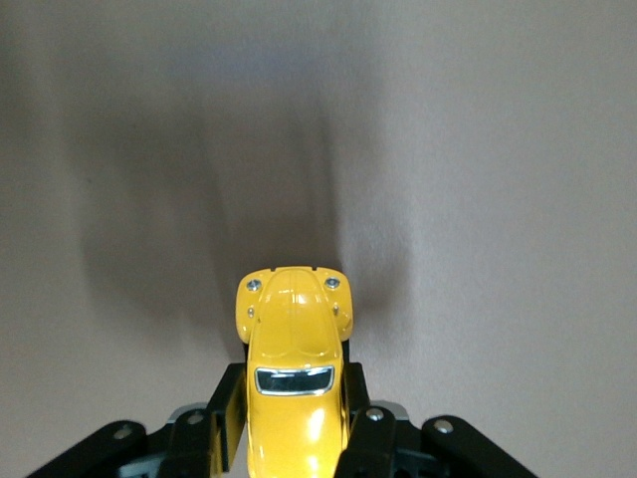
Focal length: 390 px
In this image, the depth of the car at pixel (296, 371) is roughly 13 cm.
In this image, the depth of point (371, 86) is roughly 16 cm.
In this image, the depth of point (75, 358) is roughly 17 cm.
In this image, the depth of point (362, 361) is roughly 18 cm.
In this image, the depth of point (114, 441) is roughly 10 cm.
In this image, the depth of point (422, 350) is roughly 17 cm.
